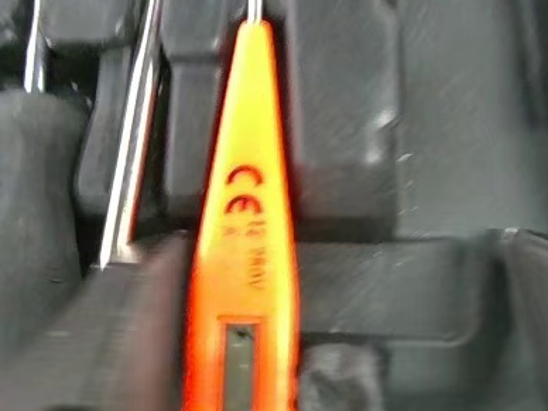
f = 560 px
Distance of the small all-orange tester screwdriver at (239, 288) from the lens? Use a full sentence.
From the lens, the small all-orange tester screwdriver at (239, 288) is about 8.7 centimetres away.
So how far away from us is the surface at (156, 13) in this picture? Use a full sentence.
The estimated depth of the surface at (156, 13) from the camera is 10.4 centimetres.
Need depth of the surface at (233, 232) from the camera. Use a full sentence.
The surface at (233, 232) appears at a camera distance of 9.0 centimetres.
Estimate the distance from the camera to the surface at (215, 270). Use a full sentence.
The surface at (215, 270) is at a depth of 8.8 centimetres.
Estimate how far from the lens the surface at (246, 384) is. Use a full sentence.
Relative to the camera, the surface at (246, 384) sits at a depth of 8.3 centimetres.
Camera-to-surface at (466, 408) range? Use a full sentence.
Looking through the camera, the surface at (466, 408) is about 9.7 centimetres away.
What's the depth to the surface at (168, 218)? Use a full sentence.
The surface at (168, 218) is at a depth of 9.8 centimetres.
